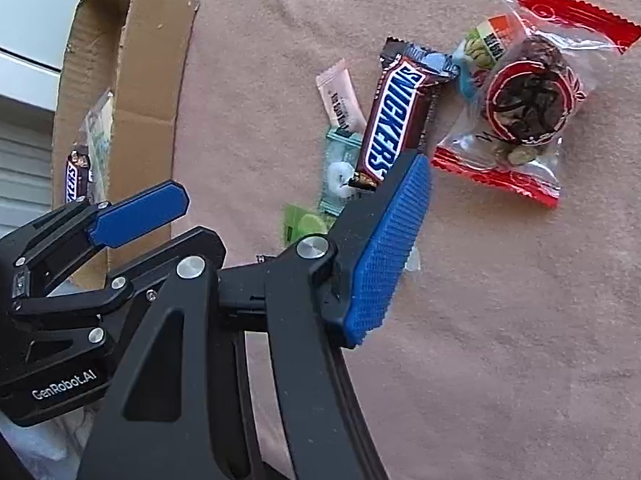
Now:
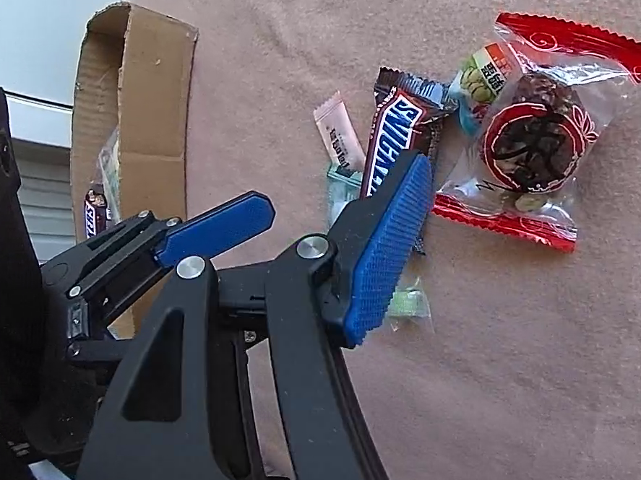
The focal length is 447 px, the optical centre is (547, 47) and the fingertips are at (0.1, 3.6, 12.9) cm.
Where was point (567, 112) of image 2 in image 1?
[561, 72]
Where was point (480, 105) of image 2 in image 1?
[480, 69]
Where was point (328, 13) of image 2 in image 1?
out of view
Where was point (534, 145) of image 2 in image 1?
[530, 100]
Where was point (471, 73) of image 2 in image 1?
[474, 42]
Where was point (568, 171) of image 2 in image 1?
[558, 126]
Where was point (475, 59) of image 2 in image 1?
[477, 30]
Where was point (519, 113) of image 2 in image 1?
[520, 70]
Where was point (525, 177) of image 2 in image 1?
[520, 130]
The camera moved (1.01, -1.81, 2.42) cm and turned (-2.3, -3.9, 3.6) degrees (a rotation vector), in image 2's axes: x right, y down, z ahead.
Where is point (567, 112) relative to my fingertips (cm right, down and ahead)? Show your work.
Same point in image 1: (561, 72)
Lens distortion: small
Corrected for the turn = (561, 72) rotated by (2.3, 3.9, -3.6) degrees = (592, 52)
Disparity in y = 52 - 112 = -60 px
Pixels from centre = 52 - 47 = 5 px
Depth = (focal length · move down - pixels from centre · move ahead) / disparity = (447 · (-1.81) - 5 · 2.42) / (-60) = (-809.07 - 12.1) / (-60) = -821.17 / (-60) = 13.7 cm
Right of the camera = (x - centre x) · depth / focal length = (567 - 547) · 13.7 / 447 = 0.6 cm
Down from the camera = (y - centre y) · depth / focal length = (112 - 47) · 13.7 / 447 = 2.0 cm
Offset = (right, down, depth) - fingertips = (0.6, 2.0, 13.7) - (0.1, 3.6, 12.9) = (0.5, -1.6, 0.8) cm
Between the fingers? maybe
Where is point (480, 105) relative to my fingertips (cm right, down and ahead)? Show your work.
Same point in image 1: (480, 69)
Lens distortion: small
Corrected for the turn = (480, 69) rotated by (2.3, 3.9, -3.6) degrees = (512, 54)
Disparity in y = 54 - 105 = -51 px
Pixels from centre = 54 - 47 = 7 px
Depth = (focal length · move down - pixels from centre · move ahead) / disparity = (447 · (-1.81) - 7 · 2.42) / (-51) = (-809.07 - 16.94) / (-51) = -826.01 / (-51) = 16.2 cm
Right of the camera = (x - centre x) · depth / focal length = (480 - 547) · 16.2 / 447 = -2.4 cm
Down from the camera = (y - centre y) · depth / focal length = (105 - 47) · 16.2 / 447 = 2.1 cm
Offset = (right, down, depth) - fingertips = (-2.4, 2.1, 16.2) - (0.1, 3.6, 12.9) = (-2.5, -1.5, 3.3) cm
Between the fingers? no
